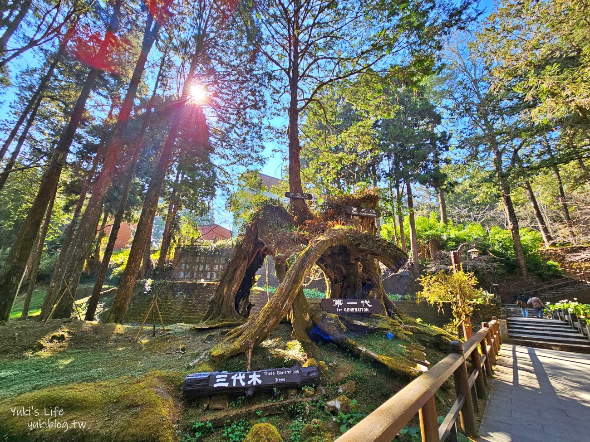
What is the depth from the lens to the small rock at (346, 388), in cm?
324.6
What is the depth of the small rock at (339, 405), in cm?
285.0
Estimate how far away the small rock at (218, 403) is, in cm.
267.0
